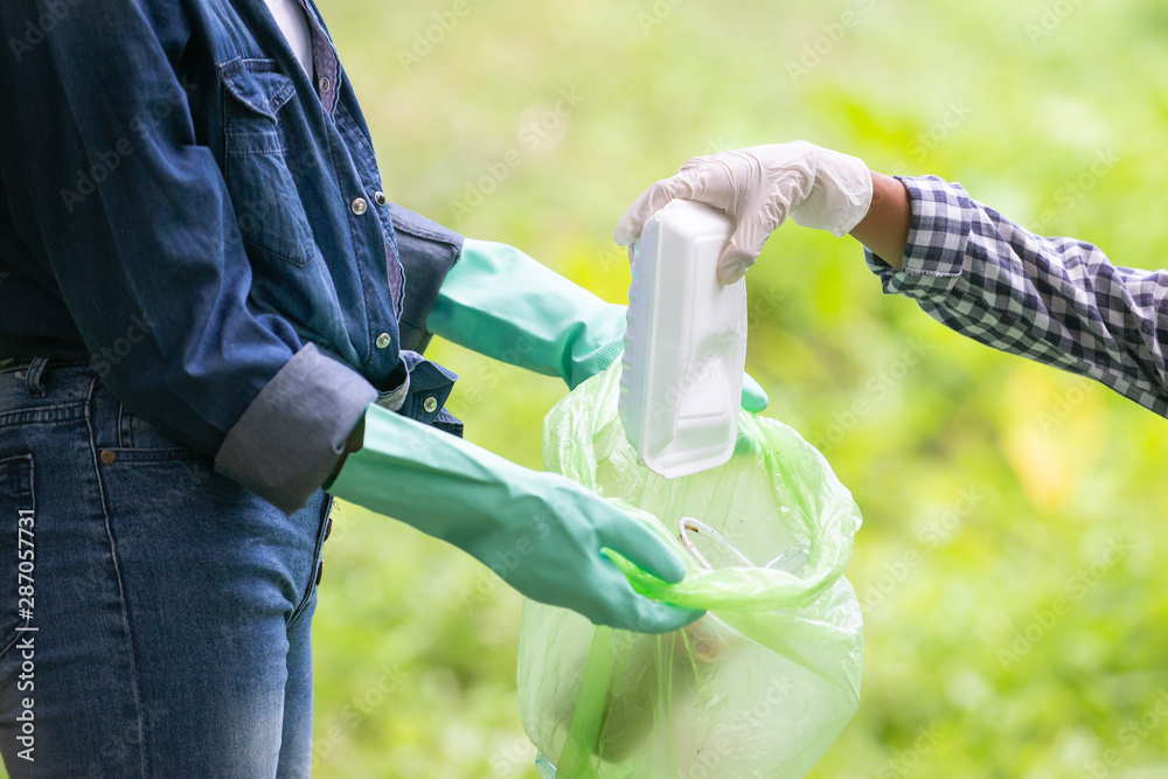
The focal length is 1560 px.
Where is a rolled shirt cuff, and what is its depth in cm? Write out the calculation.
Pixel: (296, 429)
Endpoints: (249, 487), (346, 366)
Span in the image = √((346 - 249)² + (487 - 366)²) = 155 px
True span ≈ 9.3 cm
Depth = focal length · true span / span in the image = 1560 · 9.3 / 155 = 93.6 cm
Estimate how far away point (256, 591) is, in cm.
98.8
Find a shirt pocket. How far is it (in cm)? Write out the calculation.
Pixel: (263, 161)
Endpoints: (244, 58), (282, 259)
Span in the image = √((282 - 244)² + (259 - 58)²) = 205 px
True span ≈ 12.8 cm
Depth = focal length · true span / span in the image = 1560 · 12.8 / 205 = 97.4 cm
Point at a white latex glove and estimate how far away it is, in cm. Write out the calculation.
Pixel: (763, 196)
Endpoints: (620, 217), (870, 182)
Span in the image = √((870 - 620)² + (217 - 182)²) = 252 px
True span ≈ 17.9 cm
Depth = focal length · true span / span in the image = 1560 · 17.9 / 252 = 110.8 cm
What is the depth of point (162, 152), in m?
0.92
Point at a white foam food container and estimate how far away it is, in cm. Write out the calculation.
Pixel: (682, 342)
Endpoints: (680, 475), (685, 200)
Span in the image = √((685 - 680)² + (475 - 200)²) = 275 px
True span ≈ 18.6 cm
Depth = focal length · true span / span in the image = 1560 · 18.6 / 275 = 105.5 cm
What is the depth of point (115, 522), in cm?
96.2
